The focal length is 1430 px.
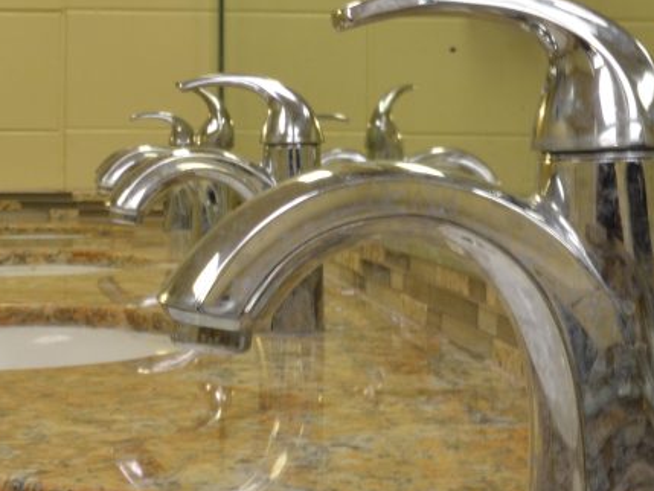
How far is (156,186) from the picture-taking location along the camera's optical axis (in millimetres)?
900

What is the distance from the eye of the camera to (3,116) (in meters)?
2.31

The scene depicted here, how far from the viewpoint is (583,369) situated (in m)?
0.49

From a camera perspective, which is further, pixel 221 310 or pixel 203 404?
pixel 203 404

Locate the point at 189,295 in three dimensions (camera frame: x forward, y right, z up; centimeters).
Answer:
(44, -4, -2)

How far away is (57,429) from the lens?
786 mm

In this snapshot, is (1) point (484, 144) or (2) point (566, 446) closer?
(2) point (566, 446)

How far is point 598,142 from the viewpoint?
0.48 m

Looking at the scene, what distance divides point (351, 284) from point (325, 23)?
12.3 inches

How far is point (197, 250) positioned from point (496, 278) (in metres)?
0.10

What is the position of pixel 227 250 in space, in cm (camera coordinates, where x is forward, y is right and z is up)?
(44, -3, 0)

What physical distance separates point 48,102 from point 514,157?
4.58ft

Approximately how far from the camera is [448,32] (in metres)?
1.21

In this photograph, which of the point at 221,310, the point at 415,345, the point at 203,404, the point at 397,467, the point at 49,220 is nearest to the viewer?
the point at 221,310

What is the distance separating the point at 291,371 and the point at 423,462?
0.96 feet

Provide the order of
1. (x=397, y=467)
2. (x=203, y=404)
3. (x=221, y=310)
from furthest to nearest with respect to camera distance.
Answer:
(x=203, y=404) → (x=397, y=467) → (x=221, y=310)

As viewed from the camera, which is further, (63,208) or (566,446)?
(63,208)

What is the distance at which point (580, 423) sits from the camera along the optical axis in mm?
490

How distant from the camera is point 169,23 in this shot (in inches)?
91.7

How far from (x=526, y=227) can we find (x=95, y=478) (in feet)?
0.95

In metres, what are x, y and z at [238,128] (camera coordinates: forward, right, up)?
(2.37, -0.15, 0.19)

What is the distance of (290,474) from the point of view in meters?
0.69

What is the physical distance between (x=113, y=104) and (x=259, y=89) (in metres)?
1.21
